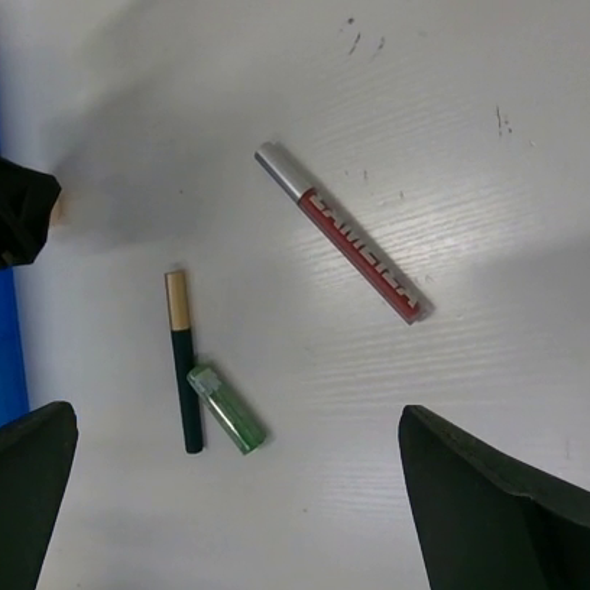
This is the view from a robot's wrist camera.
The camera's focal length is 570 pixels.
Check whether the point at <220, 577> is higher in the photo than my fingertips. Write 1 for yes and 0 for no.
0

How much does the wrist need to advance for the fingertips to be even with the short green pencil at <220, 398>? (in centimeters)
13.6 cm

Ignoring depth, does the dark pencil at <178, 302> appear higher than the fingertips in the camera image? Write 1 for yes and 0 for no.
1

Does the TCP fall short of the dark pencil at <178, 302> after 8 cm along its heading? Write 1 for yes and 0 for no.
1

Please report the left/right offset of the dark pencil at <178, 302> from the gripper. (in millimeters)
left: 49 mm

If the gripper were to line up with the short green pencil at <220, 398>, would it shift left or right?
left

